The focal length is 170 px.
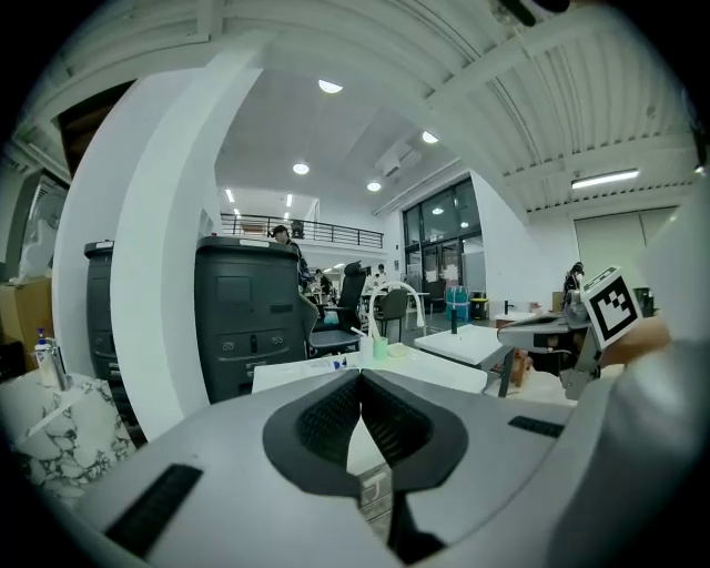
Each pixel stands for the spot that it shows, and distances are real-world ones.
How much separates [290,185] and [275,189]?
0.55 meters

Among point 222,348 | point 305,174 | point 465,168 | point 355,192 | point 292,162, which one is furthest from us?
point 355,192

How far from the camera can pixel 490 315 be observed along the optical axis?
12.273 feet

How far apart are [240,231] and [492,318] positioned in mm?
8241

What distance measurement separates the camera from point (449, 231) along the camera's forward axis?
16.534 feet

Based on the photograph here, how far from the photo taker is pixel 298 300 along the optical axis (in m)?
0.91

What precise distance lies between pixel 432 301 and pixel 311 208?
5790 millimetres

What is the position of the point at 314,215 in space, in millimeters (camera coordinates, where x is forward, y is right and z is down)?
(6227, -1685, -2798)

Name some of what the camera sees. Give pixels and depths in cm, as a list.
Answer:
- bottle [338, 363]: 65.8 cm

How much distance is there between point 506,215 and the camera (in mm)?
3309

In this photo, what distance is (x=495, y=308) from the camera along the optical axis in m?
3.66

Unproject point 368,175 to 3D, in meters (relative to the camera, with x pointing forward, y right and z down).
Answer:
(5.570, 0.438, -4.127)

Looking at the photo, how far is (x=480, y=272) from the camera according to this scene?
13.920 ft

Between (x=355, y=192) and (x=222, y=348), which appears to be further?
(x=355, y=192)

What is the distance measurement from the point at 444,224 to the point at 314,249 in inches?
187.47

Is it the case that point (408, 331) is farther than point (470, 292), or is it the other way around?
point (470, 292)

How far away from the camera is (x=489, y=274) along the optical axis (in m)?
3.83

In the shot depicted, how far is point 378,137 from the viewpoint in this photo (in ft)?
13.13
